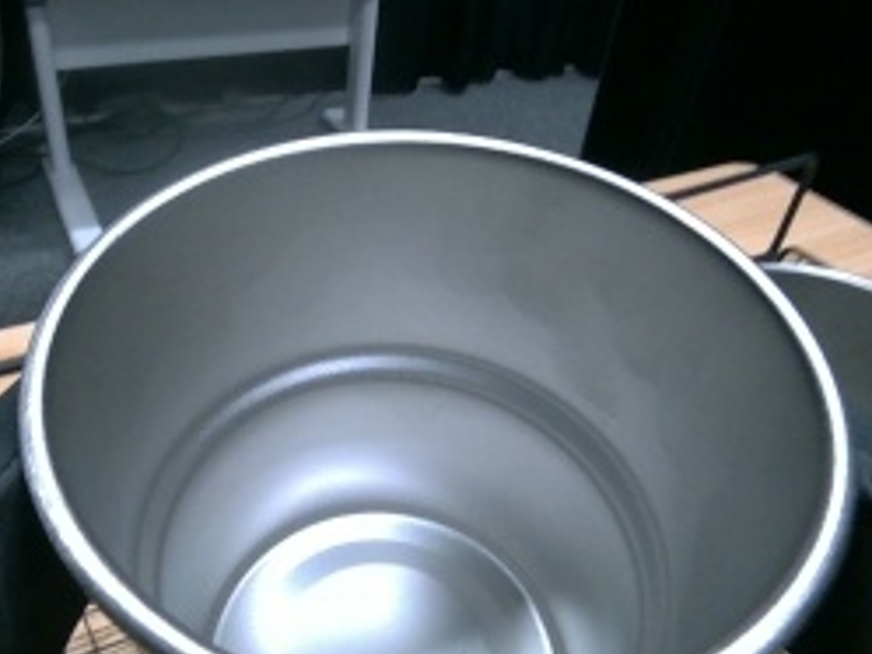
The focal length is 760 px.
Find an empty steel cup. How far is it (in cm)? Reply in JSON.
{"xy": [407, 512], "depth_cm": 11.6}
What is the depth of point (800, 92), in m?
1.121
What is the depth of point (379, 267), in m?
0.098
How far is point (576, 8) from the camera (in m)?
2.316
